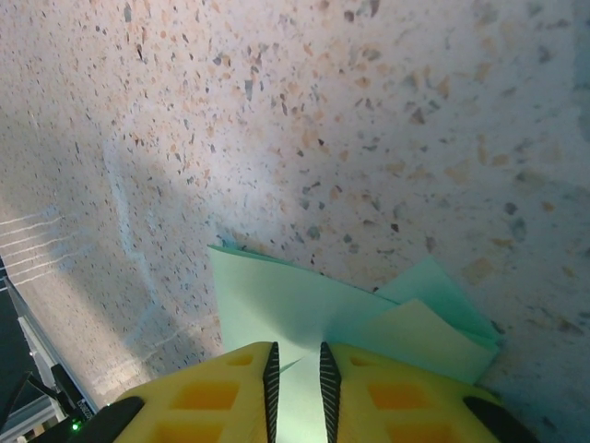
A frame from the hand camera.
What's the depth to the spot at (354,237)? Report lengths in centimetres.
8
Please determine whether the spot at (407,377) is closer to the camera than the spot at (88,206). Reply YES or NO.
YES.
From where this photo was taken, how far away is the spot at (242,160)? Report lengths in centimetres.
9
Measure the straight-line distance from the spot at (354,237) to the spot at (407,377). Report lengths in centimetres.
3
